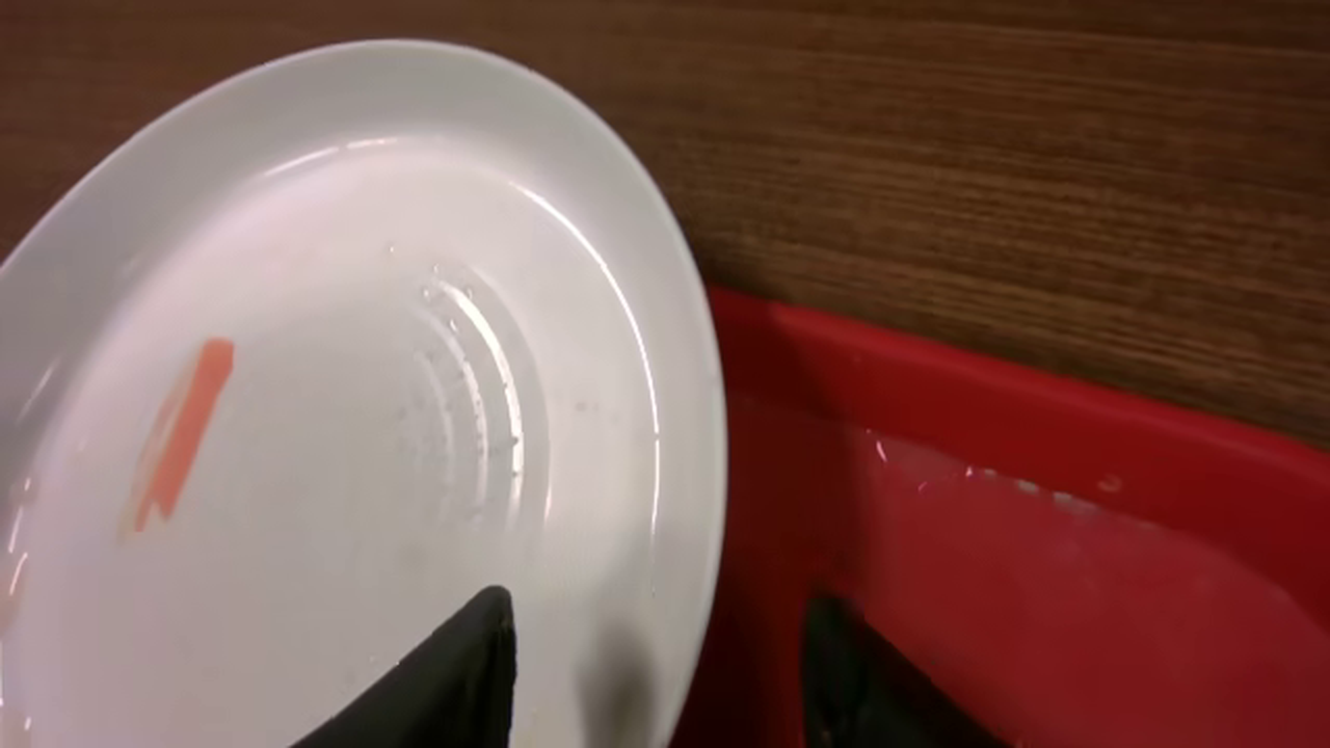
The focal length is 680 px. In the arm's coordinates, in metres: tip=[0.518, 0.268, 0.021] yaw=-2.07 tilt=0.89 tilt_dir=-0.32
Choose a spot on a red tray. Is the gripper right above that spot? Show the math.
Red tray: at (1110, 616)
Spot straight below the gripper: (690, 633)
Gap right in the image ≈ 0.065 m
Gap up in the image ≈ 0.001 m
Image right, in the arm's axes = (cos(yaw), sin(yaw)) = (cos(-2.07), sin(-2.07)) = (-0.479, -0.878)
Image up, in the arm's axes = (-sin(yaw), cos(yaw)) = (0.878, -0.479)
Move = gap right × image right + gap up × image up = 0.065 × (-0.479, -0.878) + 0.001 × (0.878, -0.479) = (-0.030, -0.058) m
Target = tip + move = (0.518, 0.268) + (-0.030, -0.058) = (0.488, 0.210) m
Distance to move = √((-0.030)² + (-0.058)²) = 0.065 m
Lined up (within 0.02 m)? 0.065 ≥ 0.02, so no
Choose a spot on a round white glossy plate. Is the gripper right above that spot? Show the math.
Round white glossy plate: at (362, 406)
Spot straight below the gripper: (690, 633)
Gap right in the image ≈ -0.070 m
Gap up in the image ≈ 0.046 m
Image right, in the arm's axes = (cos(yaw), sin(yaw)) = (cos(-2.07), sin(-2.07)) = (-0.479, -0.878)
Image up, in the arm's axes = (-sin(yaw), cos(yaw)) = (0.878, -0.479)
Move = gap right × image right + gap up × image up = -0.070 × (-0.479, -0.878) + 0.046 × (0.878, -0.479) = (0.074, 0.039) m
Target = tip + move = (0.518, 0.268) + (0.074, 0.039) = (0.592, 0.307) m
Distance to move = √(0.074² + 0.039²) = 0.084 m
Lined up (within 0.02 m)? 0.084 ≥ 0.02, so no
